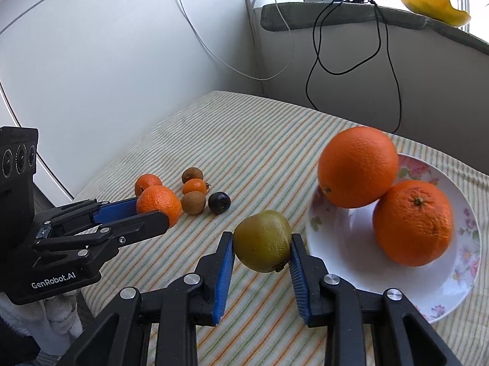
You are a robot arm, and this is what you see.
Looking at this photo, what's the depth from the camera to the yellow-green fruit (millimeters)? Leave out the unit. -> 101
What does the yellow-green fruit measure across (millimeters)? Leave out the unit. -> 30
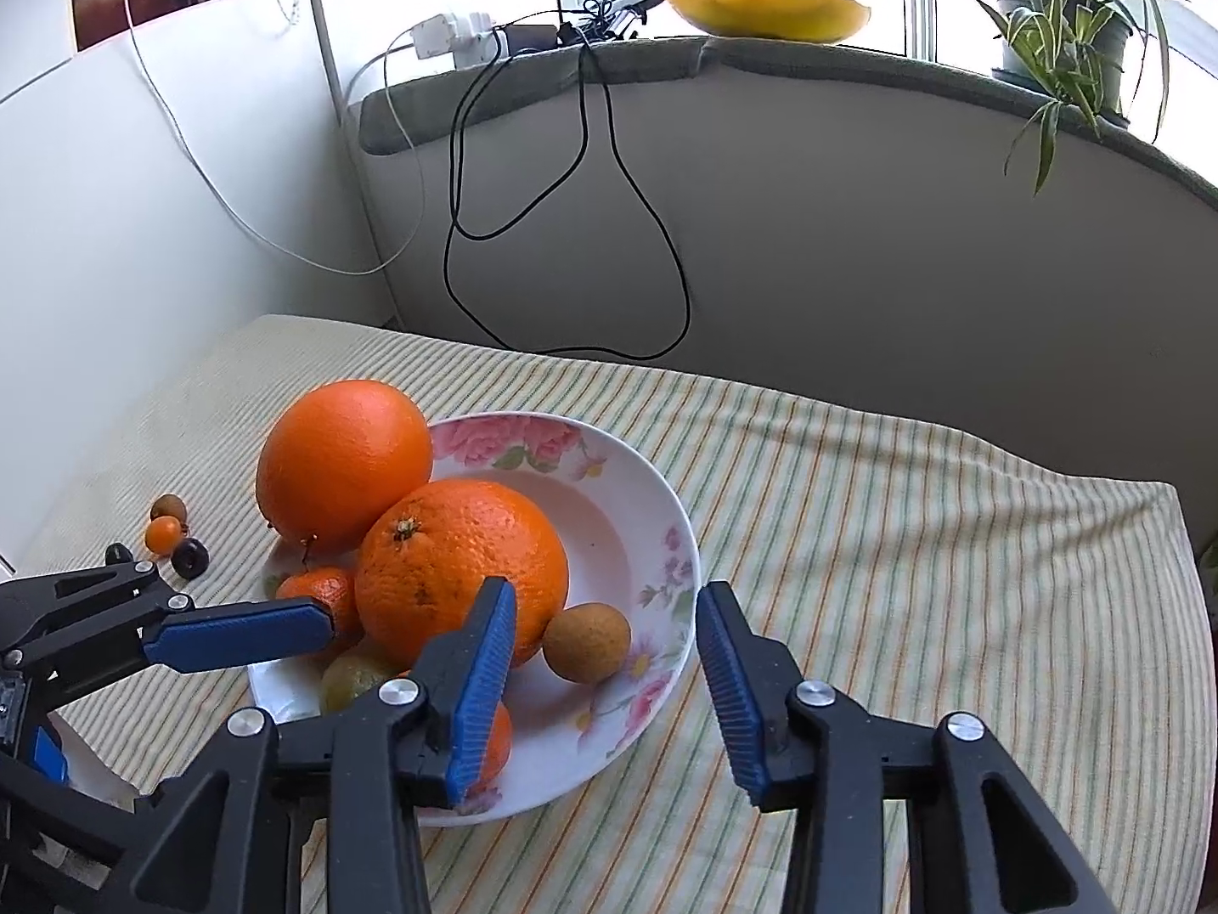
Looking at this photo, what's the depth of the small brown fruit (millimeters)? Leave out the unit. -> 146
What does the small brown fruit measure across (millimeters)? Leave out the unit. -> 26
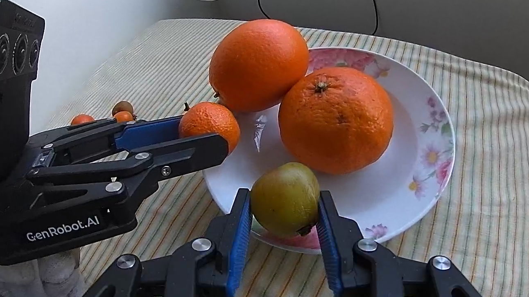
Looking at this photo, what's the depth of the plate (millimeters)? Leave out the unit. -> 130
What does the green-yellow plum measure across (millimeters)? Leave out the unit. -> 30
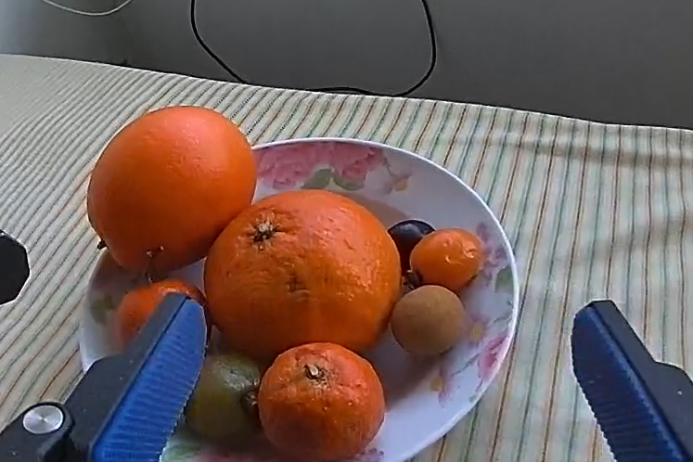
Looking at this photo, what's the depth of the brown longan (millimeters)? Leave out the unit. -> 189
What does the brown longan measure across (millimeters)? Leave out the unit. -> 27
